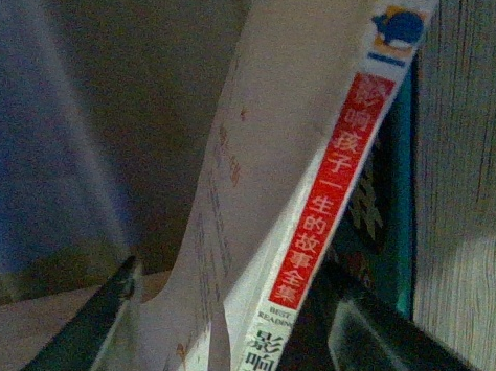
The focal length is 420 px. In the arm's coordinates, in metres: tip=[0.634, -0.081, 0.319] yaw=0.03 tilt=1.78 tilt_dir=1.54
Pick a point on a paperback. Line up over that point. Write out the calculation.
Paperback: at (274, 222)
Spot straight below the gripper: (226, 273)
Offset right in the image ~ 0.012 m
Offset up in the image ~ -0.016 m (measured in the arm's xy plane; from this camera angle, the point appears above the landing spot)
Image right, in the arm's axes = (cos(yaw), sin(yaw)) = (cos(0.03), sin(0.03)) = (1.000, 0.030)
Image up, in the arm's axes = (-sin(yaw), cos(yaw)) = (-0.030, 1.000)
Move = offset right * image right + offset up * image up = 0.012 * (1.000, 0.030) + (-0.016) * (-0.030, 1.000) = (0.012, -0.016) m
Goal = tip + move = (0.634, -0.081) + (0.012, -0.016) = (0.646, -0.097) m
Distance to move = sqrt(0.012**2 + (-0.016)**2) = 0.02000 m
Already lined up (within 0.02 m)? 0.02000 >= 0.02, so no
